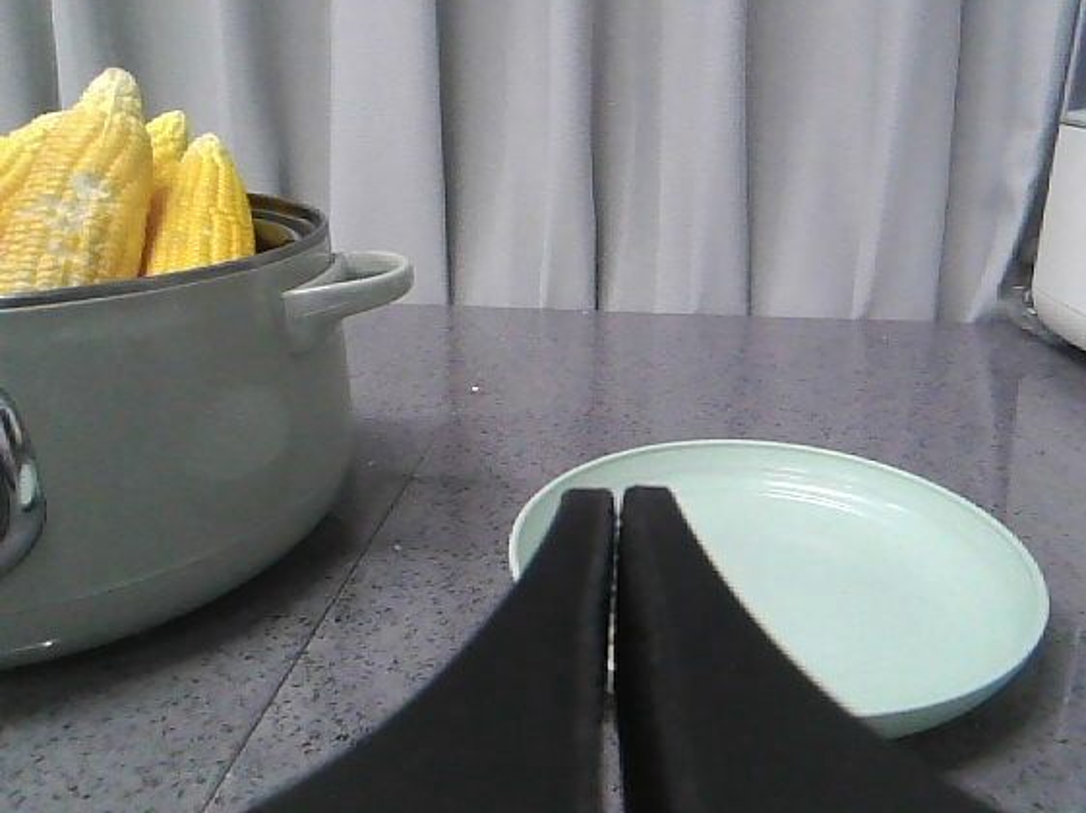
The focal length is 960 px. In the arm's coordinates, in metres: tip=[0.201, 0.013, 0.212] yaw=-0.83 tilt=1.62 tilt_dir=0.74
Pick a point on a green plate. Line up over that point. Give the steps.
Green plate: pixel (833, 581)
Going straight down, the gripper lands: below the picture
Offset right in the picture ≈ 0.100 m
Offset up in the picture ≈ 0.227 m
Picture right, in the arm's axes = (cos(yaw), sin(yaw)) = (cos(-0.83), sin(-0.83)) = (0.675, -0.738)
Picture up, in the arm's axes = (-sin(yaw), cos(yaw)) = (0.738, 0.675)
Move = offset right * picture right + offset up * picture up = 0.100 * (0.675, -0.738) + 0.227 * (0.738, 0.675) = (0.235, 0.079) m
New position = tip + move = (0.201, 0.013) + (0.235, 0.079) = (0.436, 0.092) m
Length of the move = sqrt(0.235^2 + 0.079^2) = 0.248 m
Lined up before moving (within 0.02 m)? 0.248 >= 0.02, so no
